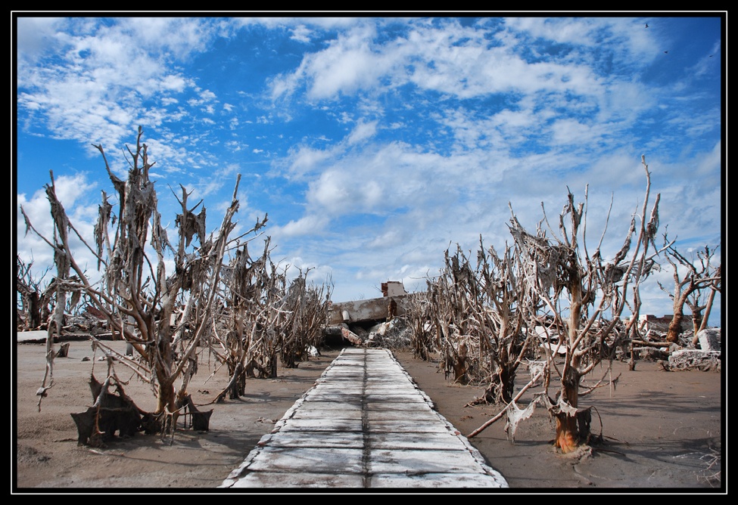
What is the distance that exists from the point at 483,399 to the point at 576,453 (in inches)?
137

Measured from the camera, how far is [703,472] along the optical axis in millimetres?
4359

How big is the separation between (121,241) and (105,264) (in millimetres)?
290

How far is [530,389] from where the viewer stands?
34.8ft

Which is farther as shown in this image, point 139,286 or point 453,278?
point 453,278

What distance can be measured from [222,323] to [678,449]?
32.7ft

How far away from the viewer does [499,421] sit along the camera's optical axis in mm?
7031

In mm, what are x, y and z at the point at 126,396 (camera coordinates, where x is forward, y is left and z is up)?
(5297, 2453, -1460)

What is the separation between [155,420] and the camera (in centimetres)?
551

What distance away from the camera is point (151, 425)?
5488mm

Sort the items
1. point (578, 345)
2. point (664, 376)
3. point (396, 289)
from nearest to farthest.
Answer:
point (578, 345) → point (664, 376) → point (396, 289)

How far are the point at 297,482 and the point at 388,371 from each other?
8.96m

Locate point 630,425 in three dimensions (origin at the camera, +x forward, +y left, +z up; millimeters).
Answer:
(6531, -3271, -2160)

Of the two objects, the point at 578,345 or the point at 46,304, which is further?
the point at 46,304

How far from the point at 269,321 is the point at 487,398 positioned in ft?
15.5

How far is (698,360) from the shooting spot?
13945 mm

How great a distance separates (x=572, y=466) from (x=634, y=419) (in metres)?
2.97

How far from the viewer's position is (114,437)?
16.9 ft

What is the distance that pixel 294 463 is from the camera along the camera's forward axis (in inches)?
170

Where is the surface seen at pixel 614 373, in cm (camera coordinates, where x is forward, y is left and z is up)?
(1377, -646, -318)

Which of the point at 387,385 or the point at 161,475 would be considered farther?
the point at 387,385

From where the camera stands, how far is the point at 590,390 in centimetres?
494

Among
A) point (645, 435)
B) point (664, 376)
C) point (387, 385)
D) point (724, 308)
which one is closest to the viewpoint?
point (724, 308)
